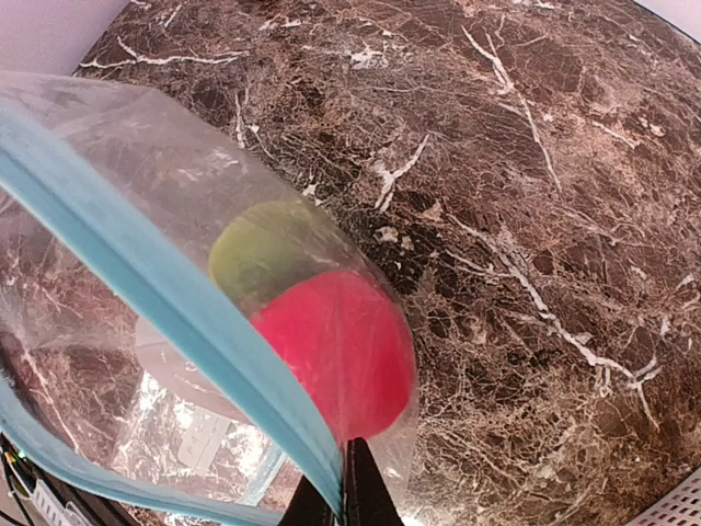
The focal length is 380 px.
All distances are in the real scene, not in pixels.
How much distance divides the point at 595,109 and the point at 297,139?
0.248 m

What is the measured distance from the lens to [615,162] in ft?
0.758

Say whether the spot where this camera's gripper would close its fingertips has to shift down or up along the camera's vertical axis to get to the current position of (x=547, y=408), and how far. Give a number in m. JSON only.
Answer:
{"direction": "down", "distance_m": 0.045}

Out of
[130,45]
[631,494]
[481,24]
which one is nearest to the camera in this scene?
[631,494]

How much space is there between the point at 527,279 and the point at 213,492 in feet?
0.909

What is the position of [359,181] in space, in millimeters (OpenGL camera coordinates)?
(14, 59, -267)

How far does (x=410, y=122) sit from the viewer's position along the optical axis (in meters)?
0.268

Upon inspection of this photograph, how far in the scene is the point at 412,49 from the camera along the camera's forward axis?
281 millimetres

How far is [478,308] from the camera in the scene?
9.24 inches

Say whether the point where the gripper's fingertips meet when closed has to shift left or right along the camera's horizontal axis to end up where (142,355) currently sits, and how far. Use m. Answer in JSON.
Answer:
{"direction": "left", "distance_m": 0.162}

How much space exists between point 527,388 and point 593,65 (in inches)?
10.93

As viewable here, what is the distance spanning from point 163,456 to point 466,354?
246 millimetres

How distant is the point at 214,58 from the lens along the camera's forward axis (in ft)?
1.058

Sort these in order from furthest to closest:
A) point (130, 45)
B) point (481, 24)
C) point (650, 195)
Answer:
point (130, 45), point (481, 24), point (650, 195)

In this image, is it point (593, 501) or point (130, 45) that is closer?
point (593, 501)

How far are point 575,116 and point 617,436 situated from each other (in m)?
0.244

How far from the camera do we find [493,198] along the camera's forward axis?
0.806ft

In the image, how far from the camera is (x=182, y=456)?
0.251 meters

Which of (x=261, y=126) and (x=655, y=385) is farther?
(x=261, y=126)

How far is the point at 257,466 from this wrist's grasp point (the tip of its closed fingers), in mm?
182

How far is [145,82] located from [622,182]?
463 millimetres

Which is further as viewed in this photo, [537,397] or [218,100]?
[218,100]

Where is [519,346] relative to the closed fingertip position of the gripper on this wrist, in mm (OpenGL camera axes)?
(118, -3, -131)

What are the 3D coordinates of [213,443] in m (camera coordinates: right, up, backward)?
(-0.095, -0.134, -0.248)

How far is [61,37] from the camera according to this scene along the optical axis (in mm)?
354

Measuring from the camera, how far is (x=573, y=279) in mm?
224

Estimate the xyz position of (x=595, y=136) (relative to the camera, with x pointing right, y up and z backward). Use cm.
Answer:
(20.1, 10.0, -23.8)
